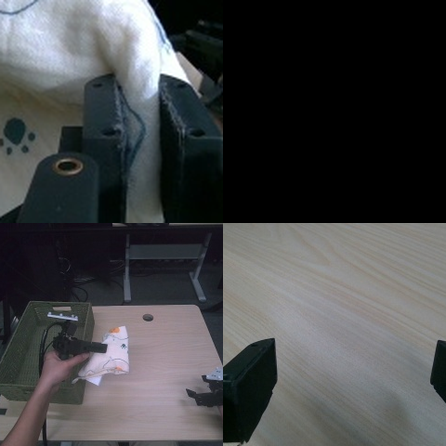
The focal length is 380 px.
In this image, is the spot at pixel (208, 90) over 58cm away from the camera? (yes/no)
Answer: no
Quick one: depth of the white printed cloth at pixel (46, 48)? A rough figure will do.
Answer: Somewhere near 11cm.
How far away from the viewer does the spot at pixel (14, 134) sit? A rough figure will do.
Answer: 15cm.
